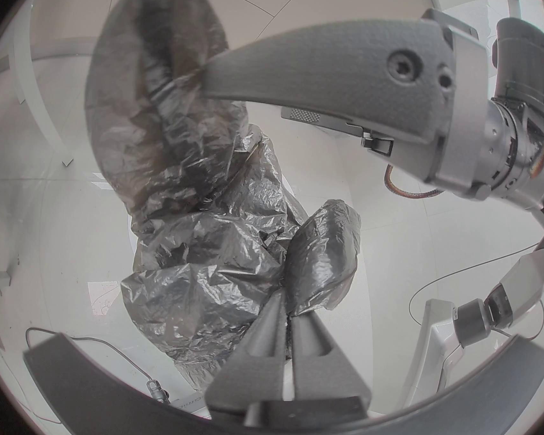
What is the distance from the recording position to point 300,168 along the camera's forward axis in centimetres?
70.5

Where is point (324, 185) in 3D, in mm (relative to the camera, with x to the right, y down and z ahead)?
(264, -157, 796)

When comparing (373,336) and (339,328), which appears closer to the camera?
(339,328)

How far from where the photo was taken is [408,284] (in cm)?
65.9

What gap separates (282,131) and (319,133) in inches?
13.45

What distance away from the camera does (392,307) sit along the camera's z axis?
719 mm

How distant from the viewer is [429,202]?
582mm

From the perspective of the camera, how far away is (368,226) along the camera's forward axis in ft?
2.792

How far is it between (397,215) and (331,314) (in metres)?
0.590

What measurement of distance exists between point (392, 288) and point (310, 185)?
713 mm

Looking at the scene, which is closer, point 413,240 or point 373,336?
point 413,240

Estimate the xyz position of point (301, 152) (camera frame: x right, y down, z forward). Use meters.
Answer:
(0.136, -0.306, 0.737)

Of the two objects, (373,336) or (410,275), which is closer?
(410,275)

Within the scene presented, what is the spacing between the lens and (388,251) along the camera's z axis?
0.756 m

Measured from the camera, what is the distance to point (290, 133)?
28.30 inches

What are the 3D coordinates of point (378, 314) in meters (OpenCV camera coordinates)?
(0.609, 0.582, 0.784)

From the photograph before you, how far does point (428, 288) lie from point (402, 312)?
204 millimetres

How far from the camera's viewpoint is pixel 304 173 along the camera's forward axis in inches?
28.14

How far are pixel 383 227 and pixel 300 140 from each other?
2.093ft

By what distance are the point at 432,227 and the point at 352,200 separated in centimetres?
47.0

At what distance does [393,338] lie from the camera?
689 mm
